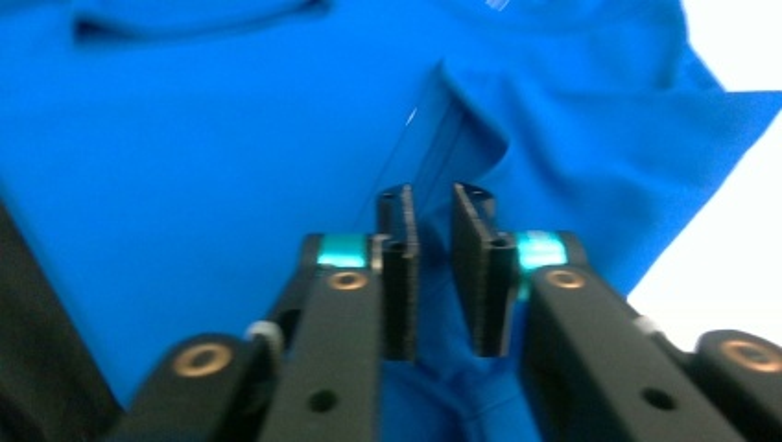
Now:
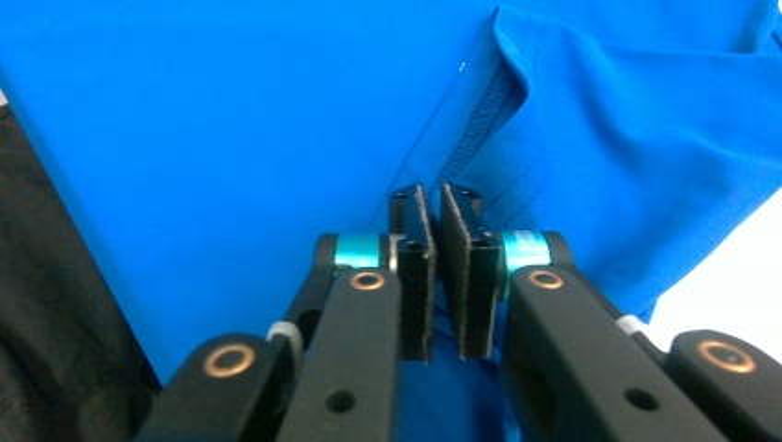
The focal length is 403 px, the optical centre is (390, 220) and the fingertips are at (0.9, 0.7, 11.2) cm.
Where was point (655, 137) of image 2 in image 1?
[589, 169]
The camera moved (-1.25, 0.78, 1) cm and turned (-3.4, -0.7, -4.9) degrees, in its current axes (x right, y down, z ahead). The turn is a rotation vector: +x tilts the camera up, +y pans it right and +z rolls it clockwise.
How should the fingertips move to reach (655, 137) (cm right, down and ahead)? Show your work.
In image 1: (589, 169)
Lens distortion: small
With the camera's turn undone = (589, 169) rotated by (3.4, 0.7, 4.9) degrees = (602, 162)
Parallax in x = 602 - 655 = -53 px
Pixels from centre = 602 - 390 = 212 px
Depth = (focal length × move right - pixels from centre × move ahead) / parallax = (403 × (-1.25) - 212 × 1) / (-53) = (-503.75 - 212) / (-53) = -715.75 / (-53) = 13.5 cm
Right of the camera = (x - centre x) × depth / focal length = (655 - 390) × 13.5 / 403 = 8.9 cm
Down from the camera = (y - centre y) × depth / focal length = (137 - 220) × 13.5 / 403 = -2.8 cm
From the fingertips = (right, down, depth) - fingertips = (8.9, -2.8, 13.5) - (0.9, 0.7, 11.2) = (8.0, -3.5, 2.3) cm
Between the fingers? no
